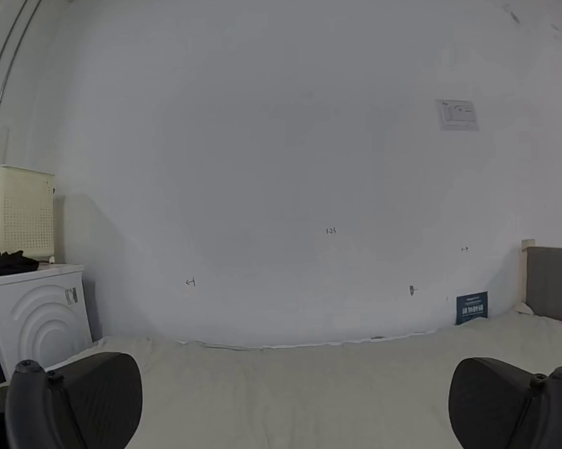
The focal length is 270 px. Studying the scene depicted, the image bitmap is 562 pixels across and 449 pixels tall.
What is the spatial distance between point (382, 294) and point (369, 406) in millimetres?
592

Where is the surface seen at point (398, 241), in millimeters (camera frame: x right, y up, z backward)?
(497, -73, -1094)

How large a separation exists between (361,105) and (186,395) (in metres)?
1.290

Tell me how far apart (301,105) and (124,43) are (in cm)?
124.4

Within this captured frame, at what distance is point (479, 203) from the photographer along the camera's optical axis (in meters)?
1.047

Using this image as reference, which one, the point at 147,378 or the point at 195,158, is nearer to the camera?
the point at 147,378

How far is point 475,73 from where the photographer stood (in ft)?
3.468

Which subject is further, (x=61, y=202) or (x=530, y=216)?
(x=61, y=202)

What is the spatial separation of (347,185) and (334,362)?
27.61 inches

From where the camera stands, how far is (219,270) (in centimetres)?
118.6

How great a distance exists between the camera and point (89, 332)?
1.136 m

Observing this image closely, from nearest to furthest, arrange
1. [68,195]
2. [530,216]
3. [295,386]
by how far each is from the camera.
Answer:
[295,386] → [530,216] → [68,195]

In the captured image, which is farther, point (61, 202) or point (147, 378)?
point (61, 202)

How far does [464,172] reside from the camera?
41.79 inches

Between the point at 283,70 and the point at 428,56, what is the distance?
0.750 metres

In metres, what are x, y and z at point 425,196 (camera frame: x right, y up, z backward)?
(0.628, 0.120, -1.084)

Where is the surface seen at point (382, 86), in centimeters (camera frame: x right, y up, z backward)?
(46.4, 64.6, -111.9)

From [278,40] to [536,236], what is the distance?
1.650m

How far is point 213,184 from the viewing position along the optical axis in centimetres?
120.1

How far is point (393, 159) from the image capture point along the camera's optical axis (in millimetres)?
1107

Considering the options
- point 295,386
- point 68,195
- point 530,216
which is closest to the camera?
point 295,386

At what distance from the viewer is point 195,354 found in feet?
3.169

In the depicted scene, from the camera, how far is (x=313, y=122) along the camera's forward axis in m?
1.153
